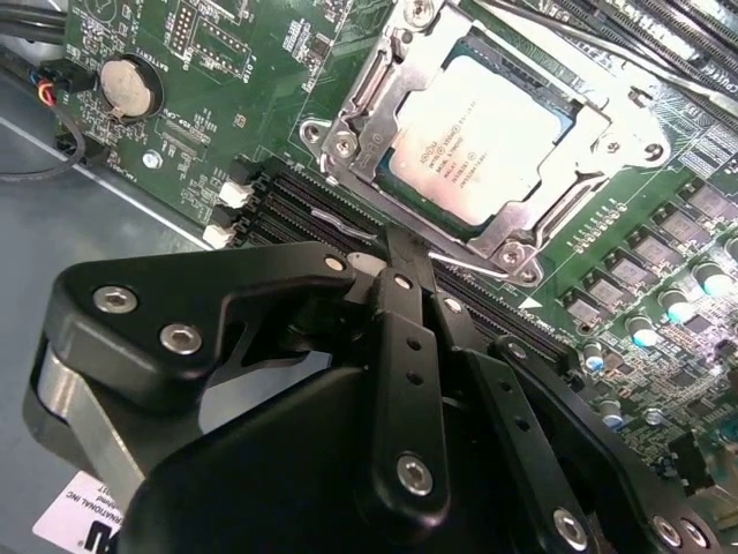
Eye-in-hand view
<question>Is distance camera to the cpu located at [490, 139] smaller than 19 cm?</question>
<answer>yes</answer>
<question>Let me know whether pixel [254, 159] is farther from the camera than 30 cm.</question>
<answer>no</answer>
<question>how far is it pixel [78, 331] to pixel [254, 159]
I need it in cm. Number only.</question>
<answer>12.0</answer>
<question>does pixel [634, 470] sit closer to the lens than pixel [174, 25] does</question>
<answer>yes</answer>
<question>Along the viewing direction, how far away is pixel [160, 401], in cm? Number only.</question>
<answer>6.9</answer>
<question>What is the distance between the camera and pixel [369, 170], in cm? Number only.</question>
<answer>15.8</answer>
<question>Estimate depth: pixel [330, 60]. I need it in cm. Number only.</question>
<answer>14.9</answer>
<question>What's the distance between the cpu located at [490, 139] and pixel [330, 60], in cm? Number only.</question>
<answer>5.8</answer>
